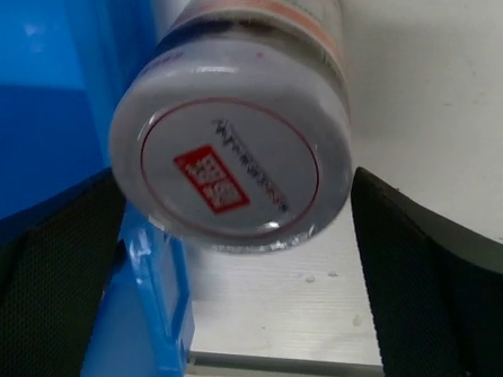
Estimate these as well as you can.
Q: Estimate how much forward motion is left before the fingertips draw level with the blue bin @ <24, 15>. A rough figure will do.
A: about 8 centimetres
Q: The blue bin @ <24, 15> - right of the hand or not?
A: no
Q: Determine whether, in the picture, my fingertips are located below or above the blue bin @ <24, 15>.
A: below
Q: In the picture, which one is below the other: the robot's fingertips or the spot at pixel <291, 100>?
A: the robot's fingertips
